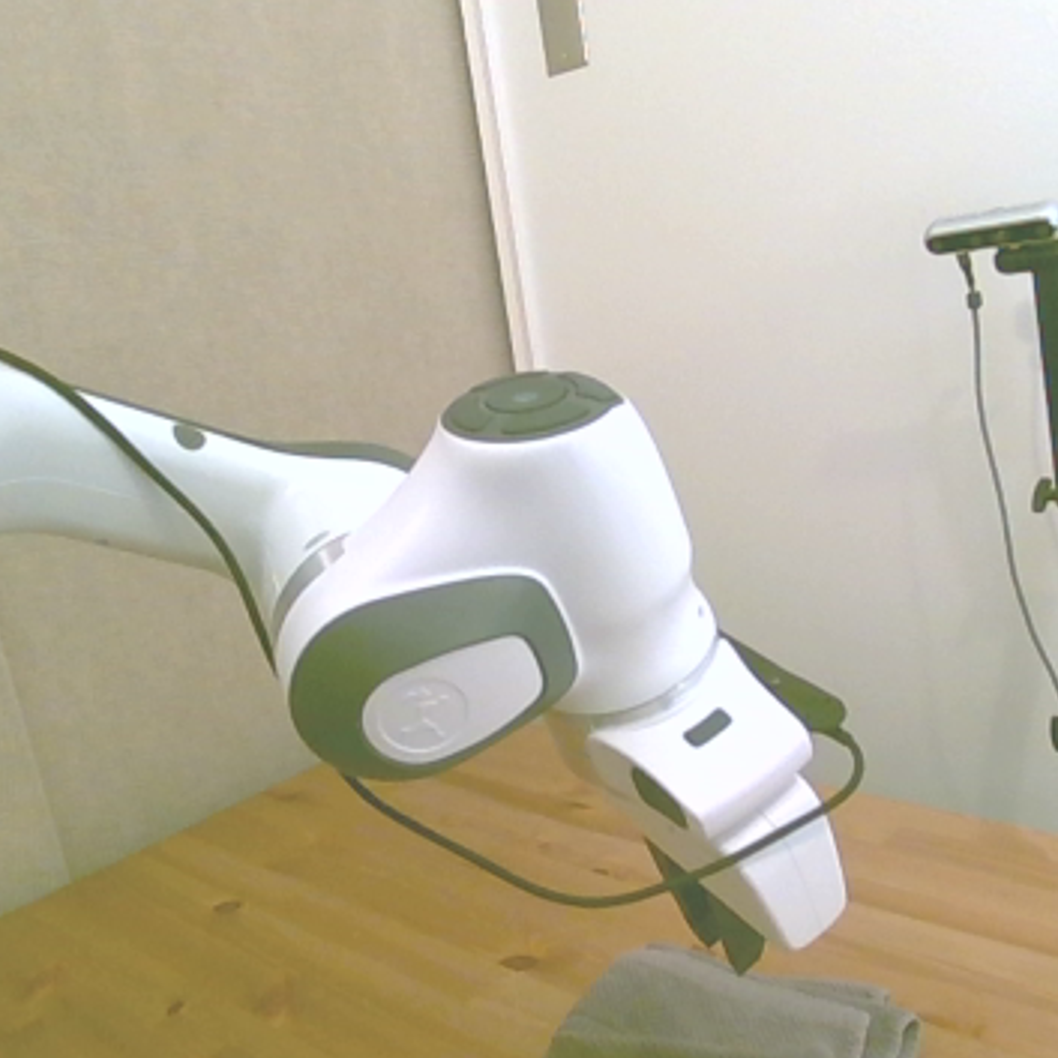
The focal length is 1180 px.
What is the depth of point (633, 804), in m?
0.584
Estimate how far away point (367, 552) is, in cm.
44.3
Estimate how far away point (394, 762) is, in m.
0.446
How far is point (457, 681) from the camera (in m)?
0.438
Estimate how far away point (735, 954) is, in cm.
61.5
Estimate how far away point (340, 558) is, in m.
0.451
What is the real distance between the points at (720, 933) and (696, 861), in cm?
8.1
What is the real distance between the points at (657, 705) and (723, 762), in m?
0.037
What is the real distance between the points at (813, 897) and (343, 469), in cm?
27.6
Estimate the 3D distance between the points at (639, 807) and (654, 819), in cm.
1.3
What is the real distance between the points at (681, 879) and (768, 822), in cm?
14.2
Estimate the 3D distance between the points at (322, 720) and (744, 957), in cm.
29.5
